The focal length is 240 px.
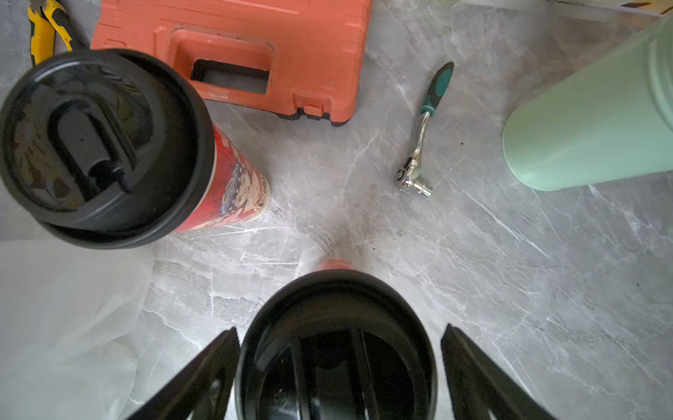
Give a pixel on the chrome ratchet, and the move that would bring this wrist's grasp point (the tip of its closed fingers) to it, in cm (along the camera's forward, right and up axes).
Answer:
[408, 174], offset (16.3, 8.0, 8.7)

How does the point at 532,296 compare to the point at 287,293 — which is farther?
the point at 532,296

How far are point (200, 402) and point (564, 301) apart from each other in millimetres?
373

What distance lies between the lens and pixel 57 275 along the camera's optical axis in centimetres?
27.0

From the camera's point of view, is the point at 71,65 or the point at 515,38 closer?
the point at 71,65

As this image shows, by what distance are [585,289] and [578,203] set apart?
9.4 centimetres

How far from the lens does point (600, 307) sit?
0.276m

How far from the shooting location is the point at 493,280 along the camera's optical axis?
0.905 ft

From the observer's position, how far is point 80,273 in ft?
0.888

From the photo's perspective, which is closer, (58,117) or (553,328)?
(58,117)

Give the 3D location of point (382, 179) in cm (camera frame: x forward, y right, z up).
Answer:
(28.2, 5.6, 3.3)

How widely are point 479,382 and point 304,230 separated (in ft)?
0.726

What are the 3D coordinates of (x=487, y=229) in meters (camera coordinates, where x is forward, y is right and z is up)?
(0.280, 0.181, -0.022)

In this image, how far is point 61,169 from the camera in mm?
95

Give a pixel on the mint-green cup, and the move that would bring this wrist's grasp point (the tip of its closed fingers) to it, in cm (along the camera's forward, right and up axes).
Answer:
(589,119), offset (9.5, 20.5, 11.8)

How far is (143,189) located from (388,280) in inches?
9.55

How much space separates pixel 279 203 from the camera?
0.914 ft

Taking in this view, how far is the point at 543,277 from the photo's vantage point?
27.7 centimetres

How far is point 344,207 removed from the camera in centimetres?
27.9
